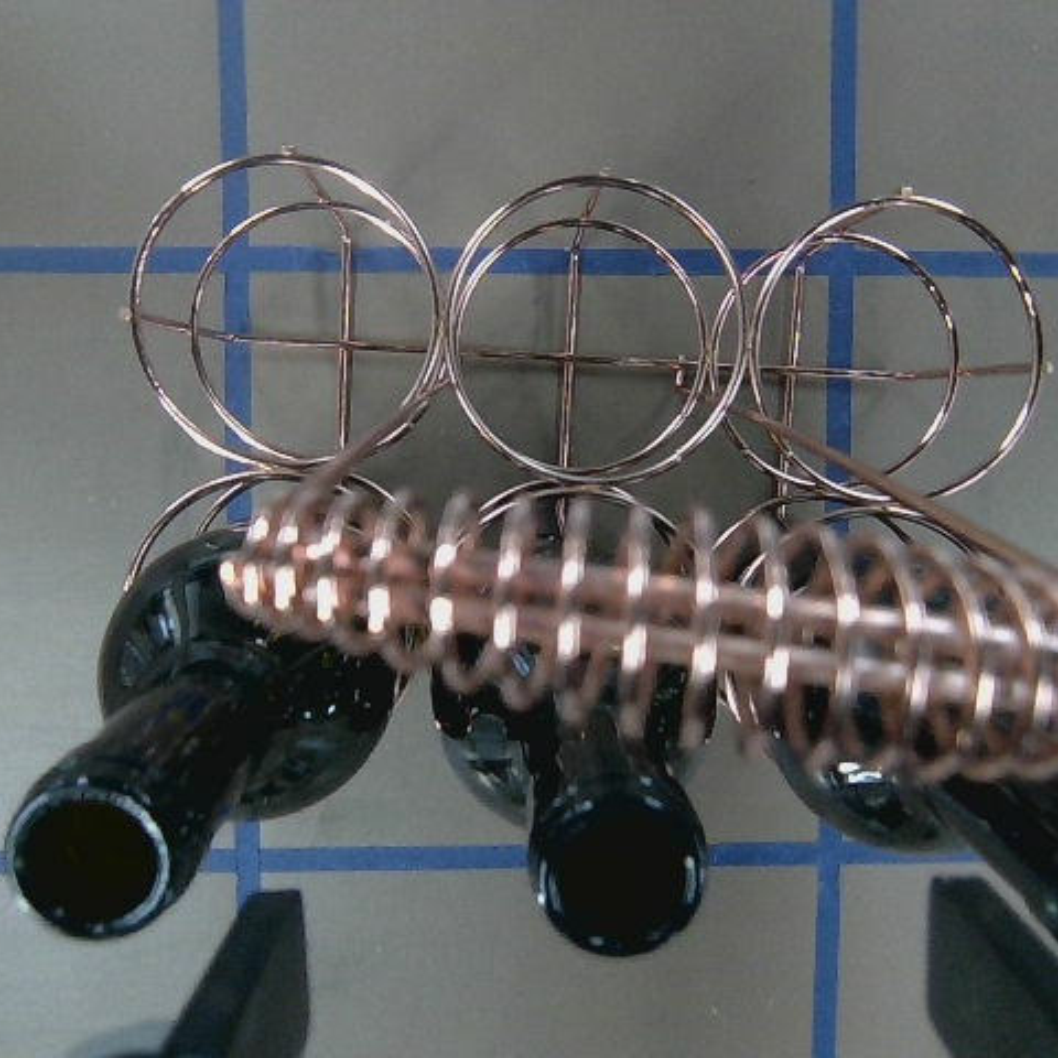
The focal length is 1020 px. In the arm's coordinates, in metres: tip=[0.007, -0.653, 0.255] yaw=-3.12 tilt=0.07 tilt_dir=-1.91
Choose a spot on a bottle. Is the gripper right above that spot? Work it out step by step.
Bottle: at (232, 717)
Where the gripper would land: (611, 905)
Error right in the image ≈ -0.064 m
Error up in the image ≈ 0.027 m
Image right, in the arm's axes = (cos(yaw), sin(yaw)) = (cos(-3.12), sin(-3.12)) = (-1.000, -0.022)
Image up, in the arm's axes = (-sin(yaw), cos(yaw)) = (0.022, -1.000)
Move = error right × image right + error up × image up = -0.064 × (-1.000, -0.022) + 0.027 × (0.022, -1.000) = (0.065, -0.026) m
New position = tip + move = (0.007, -0.653) + (0.065, -0.026) = (0.072, -0.679) m
Distance to move = √(0.065² + (-0.026)²) = 0.070 m
Lined up (within 0.02 m)? 0.070 ≥ 0.02, so no
